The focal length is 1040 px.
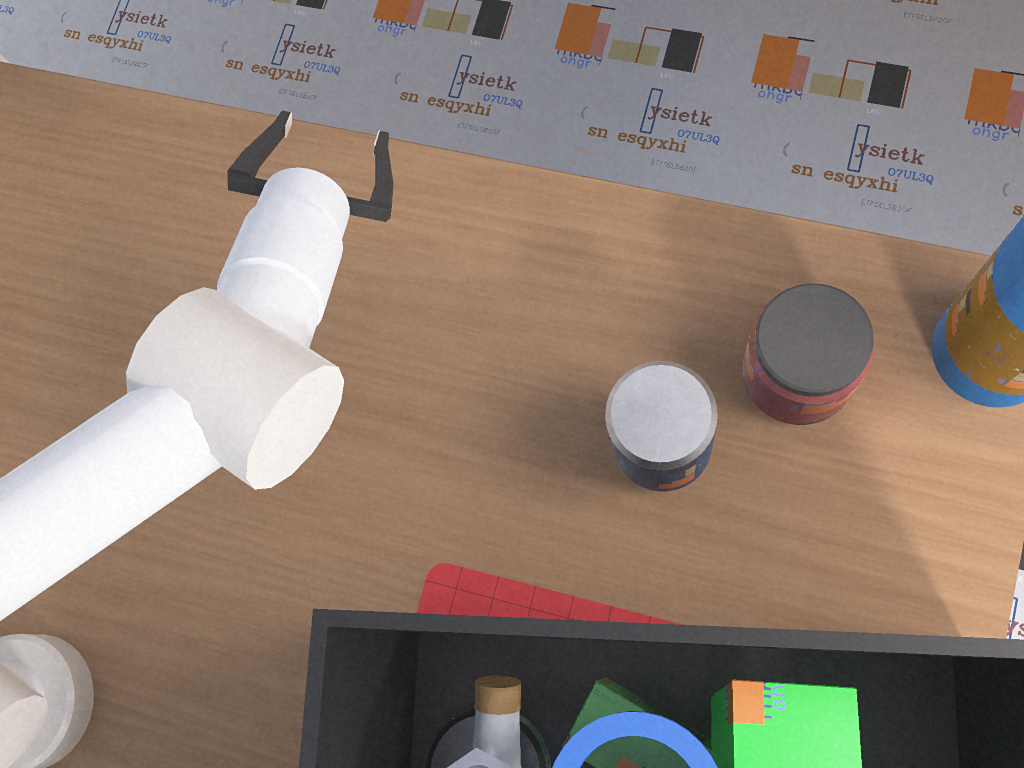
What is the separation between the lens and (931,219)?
1715 mm

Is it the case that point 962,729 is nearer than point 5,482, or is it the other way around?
point 5,482

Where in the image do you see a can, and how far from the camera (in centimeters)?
(661, 425), 68.7 centimeters

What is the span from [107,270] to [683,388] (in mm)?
521

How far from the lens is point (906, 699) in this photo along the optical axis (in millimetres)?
722

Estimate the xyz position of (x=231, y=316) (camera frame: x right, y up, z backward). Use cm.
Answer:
(-14.9, 3.6, -55.3)

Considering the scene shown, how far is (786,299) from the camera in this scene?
2.325 ft

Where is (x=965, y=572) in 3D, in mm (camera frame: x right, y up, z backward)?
(323, -134, -740)

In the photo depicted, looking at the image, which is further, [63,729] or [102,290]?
[102,290]

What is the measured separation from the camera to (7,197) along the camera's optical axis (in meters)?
0.937

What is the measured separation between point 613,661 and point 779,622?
12.3 centimetres

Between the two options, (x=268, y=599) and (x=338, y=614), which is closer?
(x=338, y=614)

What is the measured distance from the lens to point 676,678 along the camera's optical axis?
0.748 meters

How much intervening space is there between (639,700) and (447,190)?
0.437 meters

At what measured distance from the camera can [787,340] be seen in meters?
0.702

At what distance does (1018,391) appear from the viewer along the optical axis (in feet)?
2.349

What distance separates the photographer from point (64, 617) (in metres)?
0.832

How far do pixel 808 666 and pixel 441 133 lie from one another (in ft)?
4.484
